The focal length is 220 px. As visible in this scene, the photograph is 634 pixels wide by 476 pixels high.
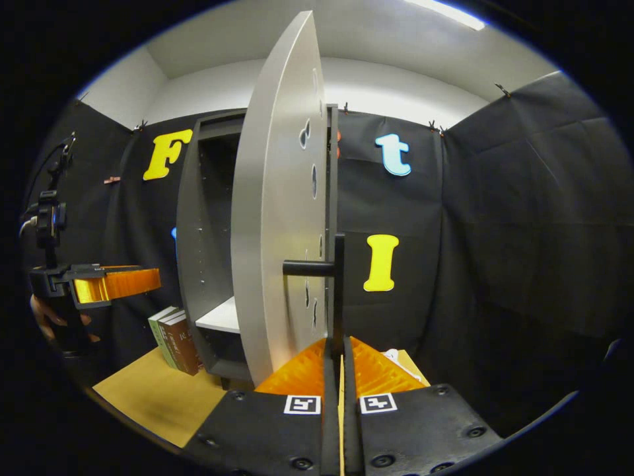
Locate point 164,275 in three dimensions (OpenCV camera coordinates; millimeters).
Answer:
(-792, 208, 870)

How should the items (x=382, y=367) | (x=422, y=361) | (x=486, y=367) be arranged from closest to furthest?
1. (x=382, y=367)
2. (x=486, y=367)
3. (x=422, y=361)

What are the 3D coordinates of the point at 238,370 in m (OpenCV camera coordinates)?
(-0.255, 0.462, 0.508)

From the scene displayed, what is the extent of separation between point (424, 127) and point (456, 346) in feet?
4.776

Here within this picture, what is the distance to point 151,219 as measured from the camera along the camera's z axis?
33.79 inches

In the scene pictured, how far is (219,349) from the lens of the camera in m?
0.560

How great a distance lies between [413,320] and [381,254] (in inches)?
19.54

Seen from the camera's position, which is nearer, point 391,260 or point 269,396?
point 269,396

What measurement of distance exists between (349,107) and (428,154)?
1.864ft

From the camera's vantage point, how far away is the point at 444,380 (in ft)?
2.456

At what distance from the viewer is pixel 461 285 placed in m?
0.846

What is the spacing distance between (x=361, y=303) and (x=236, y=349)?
63.7cm

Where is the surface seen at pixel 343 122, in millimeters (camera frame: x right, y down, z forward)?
(132, -714, 992)

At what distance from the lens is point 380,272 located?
994 mm

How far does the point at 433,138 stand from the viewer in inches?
41.19

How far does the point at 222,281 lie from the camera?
649 mm

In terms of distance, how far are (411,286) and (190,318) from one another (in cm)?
101.2

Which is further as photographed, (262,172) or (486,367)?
(486,367)

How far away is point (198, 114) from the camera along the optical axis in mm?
906

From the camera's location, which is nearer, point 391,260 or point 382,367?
point 382,367

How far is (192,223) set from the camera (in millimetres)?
507

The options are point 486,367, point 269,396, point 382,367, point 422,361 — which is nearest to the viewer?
point 269,396

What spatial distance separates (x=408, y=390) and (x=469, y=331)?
40.99 inches
